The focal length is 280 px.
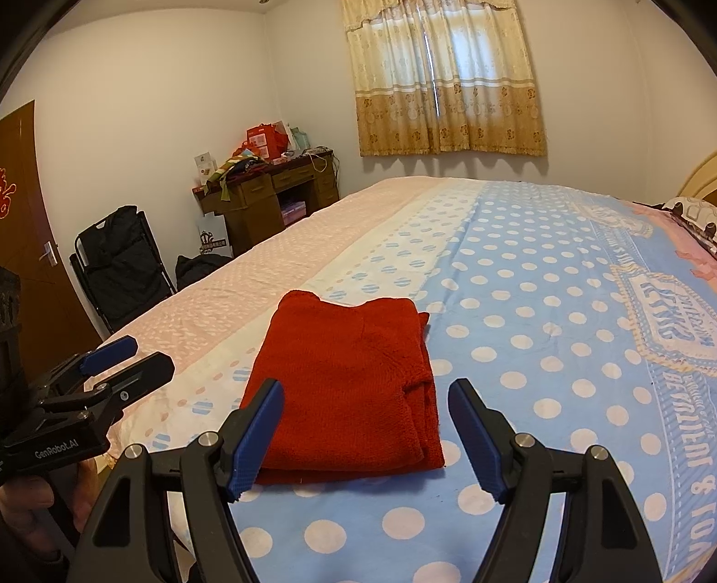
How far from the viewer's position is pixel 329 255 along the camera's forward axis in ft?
1.981

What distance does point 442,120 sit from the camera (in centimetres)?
166.8

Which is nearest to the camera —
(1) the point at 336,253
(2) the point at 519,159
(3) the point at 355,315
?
(3) the point at 355,315

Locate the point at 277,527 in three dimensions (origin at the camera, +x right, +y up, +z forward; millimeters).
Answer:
(-63, -179, 151)

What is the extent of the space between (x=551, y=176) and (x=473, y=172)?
1.941 feet

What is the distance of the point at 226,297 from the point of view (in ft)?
1.673

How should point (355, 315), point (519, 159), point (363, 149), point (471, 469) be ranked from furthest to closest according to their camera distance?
1. point (363, 149)
2. point (519, 159)
3. point (355, 315)
4. point (471, 469)

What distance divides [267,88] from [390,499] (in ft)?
9.472

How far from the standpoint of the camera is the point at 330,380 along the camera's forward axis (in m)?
0.238

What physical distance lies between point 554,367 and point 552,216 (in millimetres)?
585

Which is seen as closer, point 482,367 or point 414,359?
point 414,359

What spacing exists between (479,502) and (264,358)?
246 millimetres

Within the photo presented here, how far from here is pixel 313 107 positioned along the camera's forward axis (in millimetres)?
2105

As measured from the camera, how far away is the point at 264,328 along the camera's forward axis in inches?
15.69

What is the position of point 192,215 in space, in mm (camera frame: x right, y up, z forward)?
(-1196, 558, 1716)

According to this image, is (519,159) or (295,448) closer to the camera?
(295,448)

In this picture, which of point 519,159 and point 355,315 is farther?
point 519,159

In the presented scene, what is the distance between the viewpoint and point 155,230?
148.8cm

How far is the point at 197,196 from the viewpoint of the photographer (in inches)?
66.89

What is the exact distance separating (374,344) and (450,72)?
2072 mm

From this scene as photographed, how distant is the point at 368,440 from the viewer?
180mm

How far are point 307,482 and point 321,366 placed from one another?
110mm

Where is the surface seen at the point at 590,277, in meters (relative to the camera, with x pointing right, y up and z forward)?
(0.404, 0.030, 0.365)
